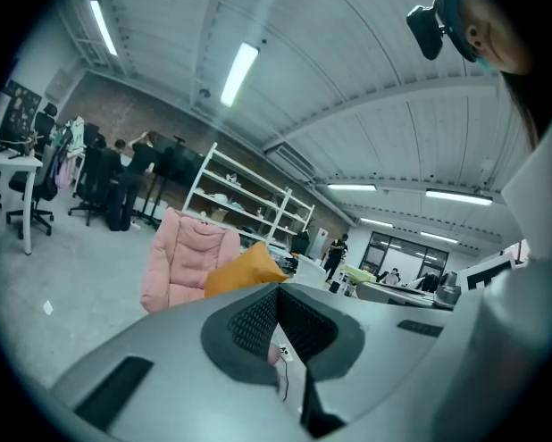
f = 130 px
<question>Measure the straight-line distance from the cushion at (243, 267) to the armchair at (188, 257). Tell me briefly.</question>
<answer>A string stretched from the cushion at (243, 267) to the armchair at (188, 257) would measure 0.5 m.</answer>
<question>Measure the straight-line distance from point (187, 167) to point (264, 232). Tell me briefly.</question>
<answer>A string stretched from point (187, 167) to point (264, 232) would measure 2.5 m.</answer>
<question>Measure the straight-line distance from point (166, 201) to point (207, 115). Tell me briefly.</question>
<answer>A string stretched from point (166, 201) to point (207, 115) would measure 2.1 m.</answer>
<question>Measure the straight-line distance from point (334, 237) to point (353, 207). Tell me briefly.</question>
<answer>A string stretched from point (334, 237) to point (353, 207) would measure 1.7 m.</answer>
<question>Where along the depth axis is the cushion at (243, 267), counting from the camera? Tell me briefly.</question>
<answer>Looking through the camera, the cushion at (243, 267) is about 0.7 m away.</answer>
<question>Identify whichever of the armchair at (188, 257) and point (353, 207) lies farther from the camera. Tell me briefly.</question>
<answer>Measured from the camera, the farther of the armchair at (188, 257) and point (353, 207) is point (353, 207).</answer>
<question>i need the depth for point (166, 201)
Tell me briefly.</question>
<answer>From the lens, point (166, 201) is about 2.4 m away.</answer>
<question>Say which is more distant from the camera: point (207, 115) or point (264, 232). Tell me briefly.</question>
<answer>As for point (207, 115) and point (264, 232), the farther away is point (264, 232).</answer>
